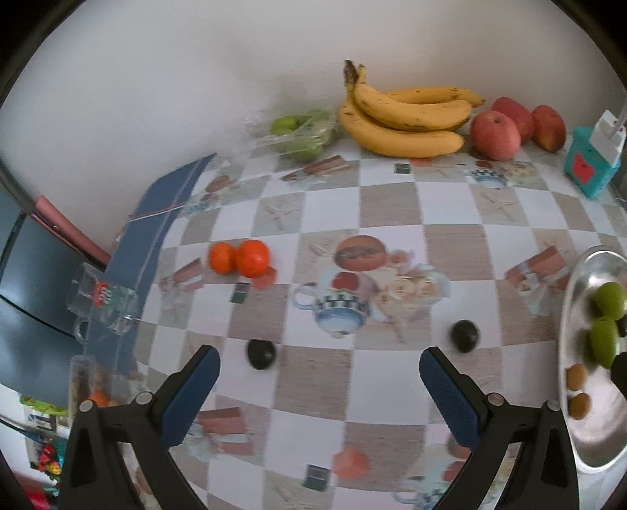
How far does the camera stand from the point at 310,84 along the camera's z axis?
0.312m

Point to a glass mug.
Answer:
(100, 301)

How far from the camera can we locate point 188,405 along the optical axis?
0.070m

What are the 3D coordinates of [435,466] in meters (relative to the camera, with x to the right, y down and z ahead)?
(0.092, 0.148, 0.127)

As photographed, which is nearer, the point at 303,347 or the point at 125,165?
the point at 303,347

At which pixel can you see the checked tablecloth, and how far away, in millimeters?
(386, 204), 246 millimeters

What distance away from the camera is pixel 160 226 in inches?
15.16

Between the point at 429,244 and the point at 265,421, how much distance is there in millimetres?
224

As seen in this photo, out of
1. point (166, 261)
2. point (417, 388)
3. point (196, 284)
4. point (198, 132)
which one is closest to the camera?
point (417, 388)

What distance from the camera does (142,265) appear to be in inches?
13.85

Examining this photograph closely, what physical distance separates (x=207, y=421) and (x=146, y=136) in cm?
60.2

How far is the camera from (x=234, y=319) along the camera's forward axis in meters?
0.242

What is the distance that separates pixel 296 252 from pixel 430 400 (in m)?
0.193

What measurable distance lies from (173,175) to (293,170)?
1.201 ft

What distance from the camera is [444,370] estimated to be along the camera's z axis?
82mm

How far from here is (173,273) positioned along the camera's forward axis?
0.306 metres

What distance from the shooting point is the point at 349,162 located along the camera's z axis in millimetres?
297

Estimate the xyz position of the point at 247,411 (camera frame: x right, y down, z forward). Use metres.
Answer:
(-0.065, 0.126, 0.193)

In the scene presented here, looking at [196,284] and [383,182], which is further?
[196,284]
